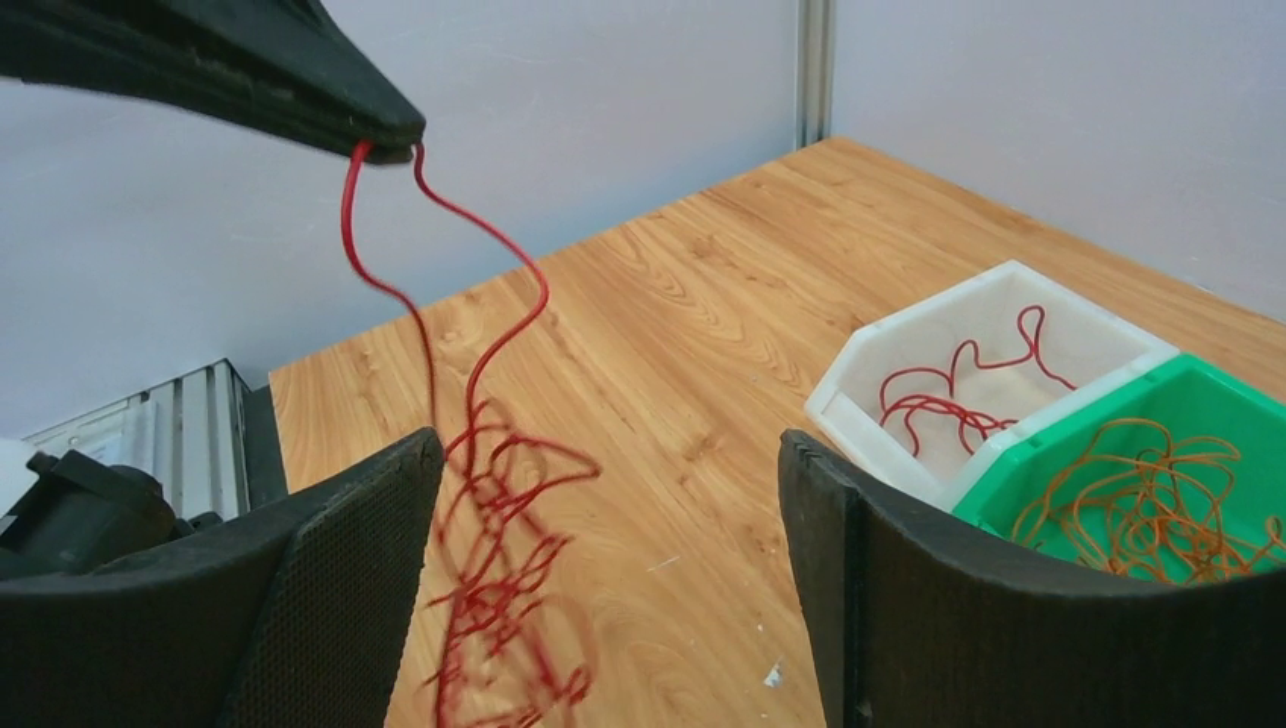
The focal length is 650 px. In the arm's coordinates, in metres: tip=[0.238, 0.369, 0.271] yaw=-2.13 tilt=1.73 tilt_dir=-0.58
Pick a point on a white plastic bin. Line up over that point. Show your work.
White plastic bin: at (1100, 352)
Going straight down, the gripper lands: below the image
Offset right in the image ≈ 0.278 m
Offset up in the image ≈ 0.217 m
Image right, in the arm's axes = (cos(yaw), sin(yaw)) = (cos(-2.13), sin(-2.13)) = (-0.531, -0.848)
Image up, in the arm's axes = (-sin(yaw), cos(yaw)) = (0.848, -0.531)
Move = offset right × image right + offset up × image up = 0.278 × (-0.531, -0.848) + 0.217 × (0.848, -0.531) = (0.036, -0.351) m
Target = tip + move = (0.238, 0.369) + (0.036, -0.351) = (0.274, 0.018) m
Distance to move = √(0.036² + (-0.351)²) = 0.353 m
Already lined up (within 0.02 m)? 0.353 ≥ 0.02, so no
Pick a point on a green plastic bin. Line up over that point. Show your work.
Green plastic bin: at (1185, 395)
Going straight down, the gripper lands: below the image
Offset right in the image ≈ 0.299 m
Offset up in the image ≈ 0.169 m
Image right, in the arm's axes = (cos(yaw), sin(yaw)) = (cos(-2.13), sin(-2.13)) = (-0.531, -0.848)
Image up, in the arm's axes = (-sin(yaw), cos(yaw)) = (0.848, -0.531)
Move = offset right × image right + offset up × image up = 0.299 × (-0.531, -0.848) + 0.169 × (0.848, -0.531) = (-0.015, -0.343) m
Target = tip + move = (0.238, 0.369) + (-0.015, -0.343) = (0.223, 0.026) m
Distance to move = √((-0.015)² + (-0.343)²) = 0.343 m
Already lined up (within 0.02 m)? 0.343 ≥ 0.02, so no
